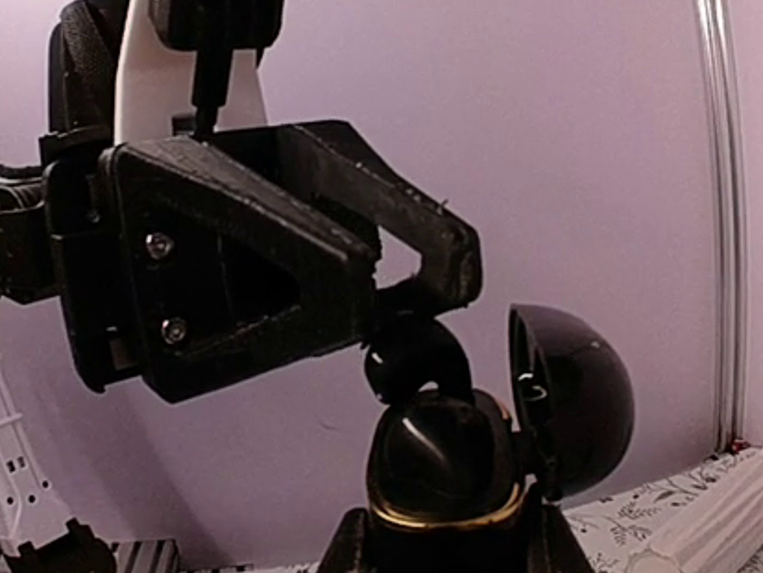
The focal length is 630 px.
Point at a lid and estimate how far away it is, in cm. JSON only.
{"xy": [573, 389], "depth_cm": 7.6}
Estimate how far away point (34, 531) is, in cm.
36.7
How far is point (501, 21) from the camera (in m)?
0.677
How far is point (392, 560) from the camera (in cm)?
7.3
